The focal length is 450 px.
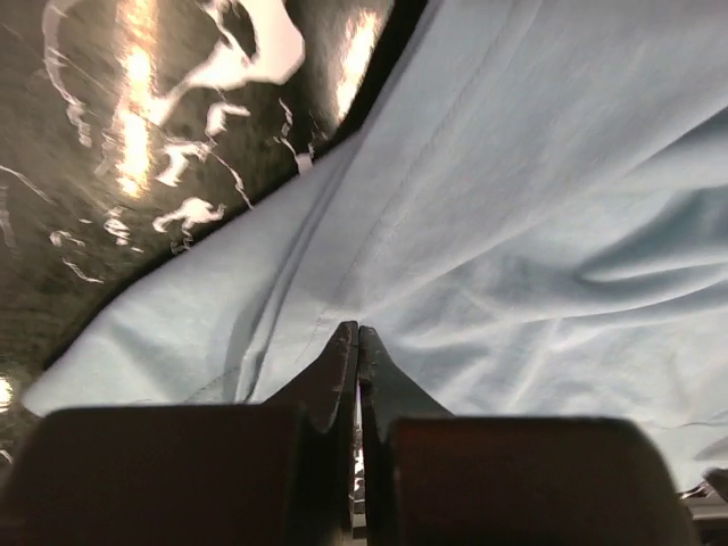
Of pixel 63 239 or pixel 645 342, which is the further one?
pixel 645 342

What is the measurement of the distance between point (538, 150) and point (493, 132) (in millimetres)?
15

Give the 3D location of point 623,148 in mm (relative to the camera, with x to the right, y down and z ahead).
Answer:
(78, -39, 133)

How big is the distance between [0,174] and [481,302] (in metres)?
0.18

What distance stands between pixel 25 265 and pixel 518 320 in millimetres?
207

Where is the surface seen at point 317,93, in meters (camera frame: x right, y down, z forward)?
(-0.015, -0.056, 0.134)

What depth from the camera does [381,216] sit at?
15.6 cm

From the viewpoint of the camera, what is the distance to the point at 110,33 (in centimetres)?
11.4

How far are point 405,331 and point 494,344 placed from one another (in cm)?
5.5

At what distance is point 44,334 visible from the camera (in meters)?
0.17

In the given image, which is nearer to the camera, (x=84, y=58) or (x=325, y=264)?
(x=84, y=58)

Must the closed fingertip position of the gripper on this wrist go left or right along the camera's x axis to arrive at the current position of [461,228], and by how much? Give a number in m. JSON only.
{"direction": "right", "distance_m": 0.035}

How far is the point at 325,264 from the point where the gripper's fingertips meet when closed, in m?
0.03

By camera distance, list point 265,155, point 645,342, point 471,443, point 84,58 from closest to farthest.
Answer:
point 471,443, point 84,58, point 265,155, point 645,342

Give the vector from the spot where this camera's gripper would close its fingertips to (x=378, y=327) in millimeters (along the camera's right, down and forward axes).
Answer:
(8, 3, 51)

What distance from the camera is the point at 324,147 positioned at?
0.14 metres

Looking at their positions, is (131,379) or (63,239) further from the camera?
(131,379)

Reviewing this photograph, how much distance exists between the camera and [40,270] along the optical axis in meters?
0.15

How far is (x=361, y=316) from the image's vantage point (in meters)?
0.19

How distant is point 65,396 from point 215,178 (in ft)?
0.40

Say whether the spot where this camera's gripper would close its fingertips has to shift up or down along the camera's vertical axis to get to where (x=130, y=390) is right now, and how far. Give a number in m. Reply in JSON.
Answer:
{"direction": "down", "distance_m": 0.031}

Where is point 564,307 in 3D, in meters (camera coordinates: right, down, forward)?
(0.097, 0.015, 0.215)

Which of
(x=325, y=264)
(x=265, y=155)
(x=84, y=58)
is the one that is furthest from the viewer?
(x=325, y=264)

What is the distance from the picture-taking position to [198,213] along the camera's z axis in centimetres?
15.1

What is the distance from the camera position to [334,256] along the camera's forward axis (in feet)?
0.54

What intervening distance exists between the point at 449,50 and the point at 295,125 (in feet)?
0.17

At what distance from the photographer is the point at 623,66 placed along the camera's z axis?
122mm
